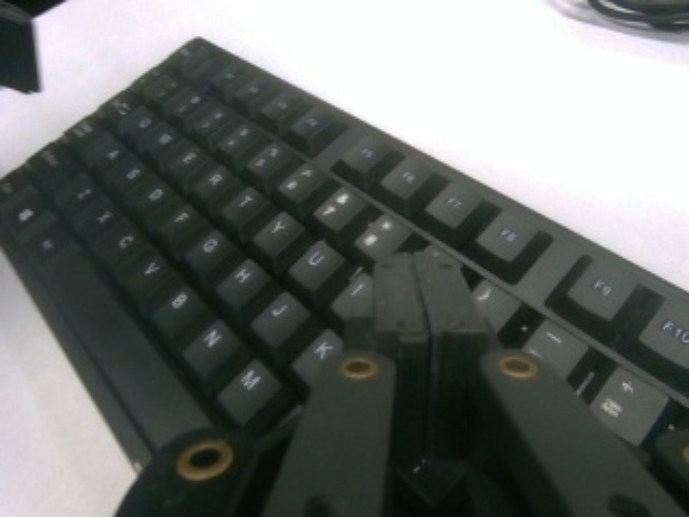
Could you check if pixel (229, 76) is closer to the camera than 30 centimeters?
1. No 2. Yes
2
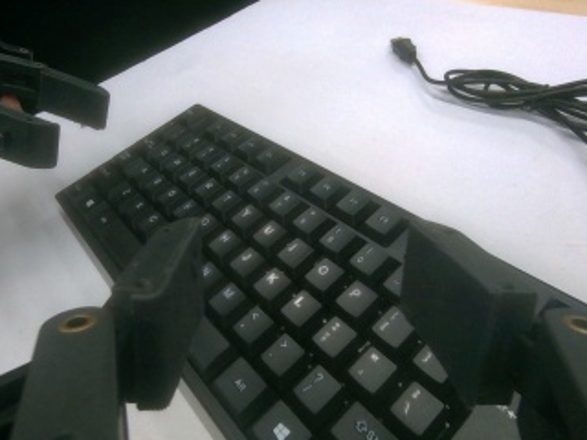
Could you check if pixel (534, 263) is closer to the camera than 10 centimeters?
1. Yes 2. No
2
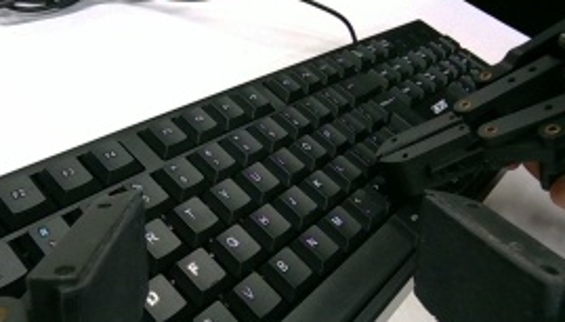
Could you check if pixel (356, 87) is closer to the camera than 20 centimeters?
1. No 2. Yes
1
